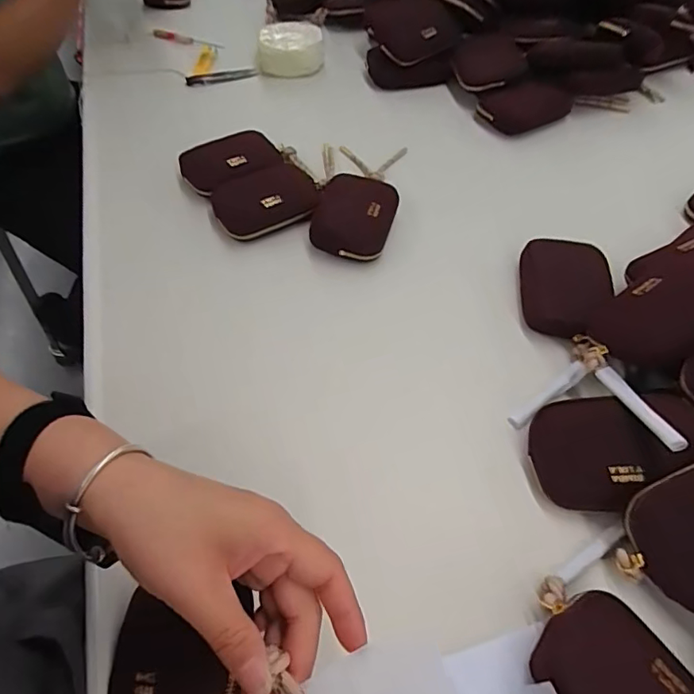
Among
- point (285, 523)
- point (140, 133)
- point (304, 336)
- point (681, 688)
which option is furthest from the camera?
point (140, 133)

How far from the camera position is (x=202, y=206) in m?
0.588

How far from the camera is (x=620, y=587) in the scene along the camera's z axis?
359 millimetres

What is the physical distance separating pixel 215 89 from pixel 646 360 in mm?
695

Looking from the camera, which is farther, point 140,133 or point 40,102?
point 40,102

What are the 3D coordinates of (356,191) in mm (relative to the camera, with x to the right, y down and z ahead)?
(8, -175, 573)

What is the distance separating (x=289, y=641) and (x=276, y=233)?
422 millimetres

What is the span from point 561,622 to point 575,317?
0.841 ft

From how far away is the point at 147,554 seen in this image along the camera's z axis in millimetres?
216

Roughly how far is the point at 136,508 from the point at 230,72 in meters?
0.734

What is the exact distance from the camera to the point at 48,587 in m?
0.372

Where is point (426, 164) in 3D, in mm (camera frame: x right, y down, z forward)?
(100, -235, 661)

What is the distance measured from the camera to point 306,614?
0.240 m

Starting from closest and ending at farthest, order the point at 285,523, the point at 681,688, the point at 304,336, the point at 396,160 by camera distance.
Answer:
1. the point at 285,523
2. the point at 681,688
3. the point at 304,336
4. the point at 396,160

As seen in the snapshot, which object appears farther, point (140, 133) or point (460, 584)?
point (140, 133)

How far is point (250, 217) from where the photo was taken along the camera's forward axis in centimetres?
54.8

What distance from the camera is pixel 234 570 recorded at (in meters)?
0.227

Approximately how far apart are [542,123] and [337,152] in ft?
0.941

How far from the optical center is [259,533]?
229 mm

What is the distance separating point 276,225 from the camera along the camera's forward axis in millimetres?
554

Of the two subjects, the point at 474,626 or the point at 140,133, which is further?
the point at 140,133

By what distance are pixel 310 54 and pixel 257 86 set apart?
92mm

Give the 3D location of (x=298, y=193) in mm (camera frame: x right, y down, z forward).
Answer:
(-58, -174, 571)
